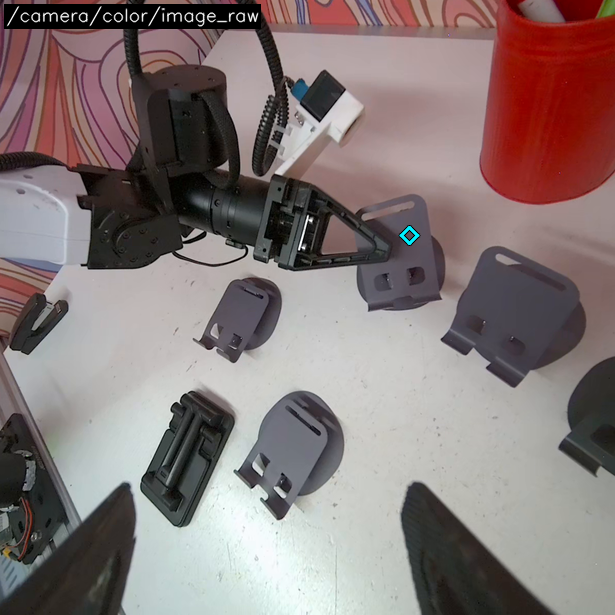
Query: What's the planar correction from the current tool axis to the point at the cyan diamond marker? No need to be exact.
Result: Right: 11 cm, up: 1 cm
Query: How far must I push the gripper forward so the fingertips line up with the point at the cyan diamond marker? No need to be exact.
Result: About 22 cm
